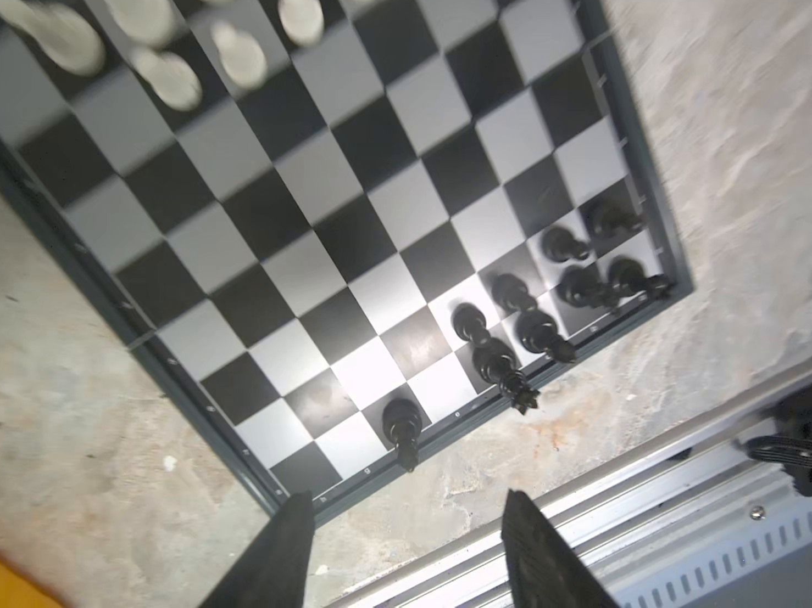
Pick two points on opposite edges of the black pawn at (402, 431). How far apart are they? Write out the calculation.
True span ≈ 3.5 cm
Edge pixels: (400, 398), (405, 469)
Apparent span = √((405 - 400)² + (469 - 398)²) = 71 px
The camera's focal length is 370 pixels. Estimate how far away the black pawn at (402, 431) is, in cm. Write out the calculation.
Distance = focal length × true span / apparent span = 370 × 3.5 / 71 = 18.2 cm
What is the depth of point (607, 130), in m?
0.169
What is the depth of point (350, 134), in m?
0.156
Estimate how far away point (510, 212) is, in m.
0.172
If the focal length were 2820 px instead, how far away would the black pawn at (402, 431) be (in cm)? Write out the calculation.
Distance = focal length × true span / apparent span = 2820 × 3.5 / 71 = 139.0 cm
